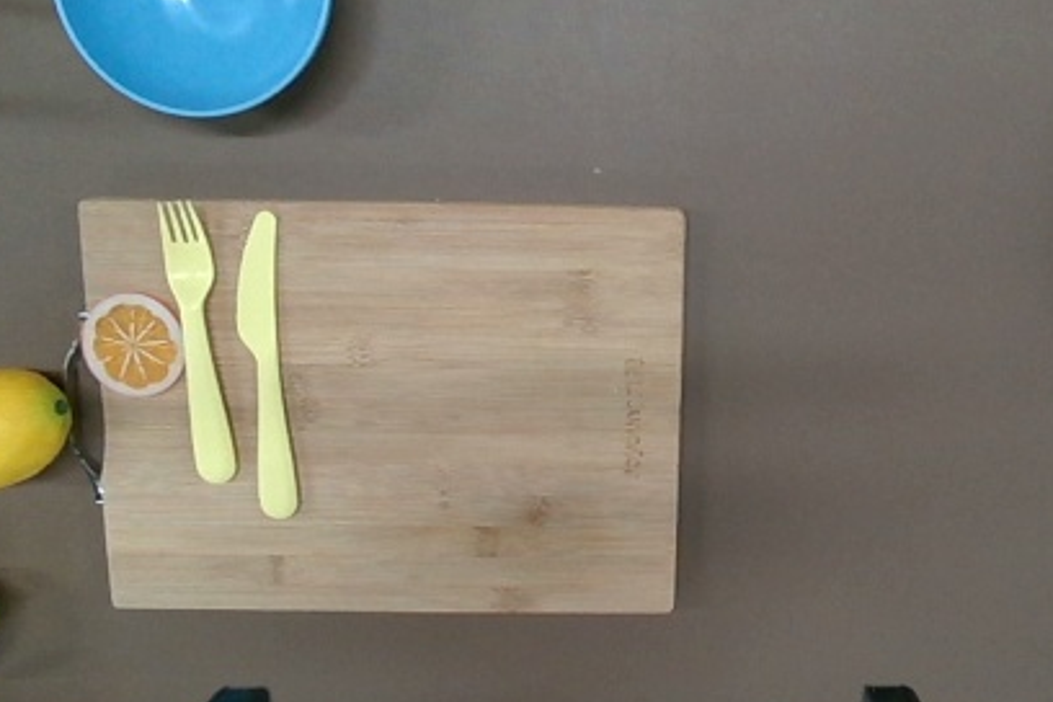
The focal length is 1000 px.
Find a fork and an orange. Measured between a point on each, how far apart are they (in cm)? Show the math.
Fork: pixel (187, 249), depth: about 54.1 cm
Orange: pixel (127, 334), depth: about 54.9 cm
Gap in the image plane: about 5.9 cm
Depth gap = 54.9 - 54.1 = 0.8 cm
Total distance = sqrt(gap in the image plane^2 + depth gap^2) = sqrt(5.9^2 + 0.8^2) = 6.0 cm
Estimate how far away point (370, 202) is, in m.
0.545
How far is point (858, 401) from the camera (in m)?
0.583
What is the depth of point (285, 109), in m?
0.546
